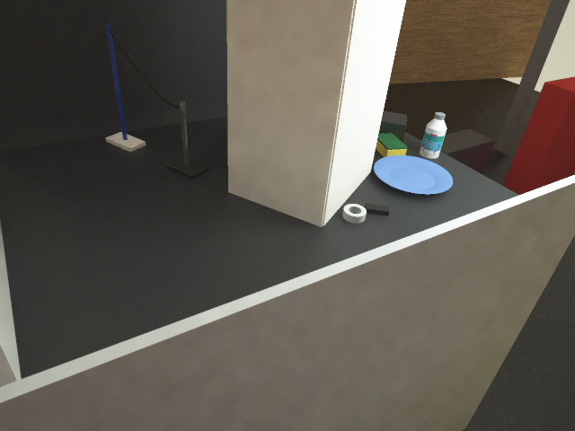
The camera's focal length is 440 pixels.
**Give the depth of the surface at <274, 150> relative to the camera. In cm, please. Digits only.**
97.6

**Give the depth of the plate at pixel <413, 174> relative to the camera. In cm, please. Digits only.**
125.0

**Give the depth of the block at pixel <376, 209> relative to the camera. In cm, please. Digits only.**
106.8

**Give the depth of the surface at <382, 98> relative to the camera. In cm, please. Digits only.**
109.8

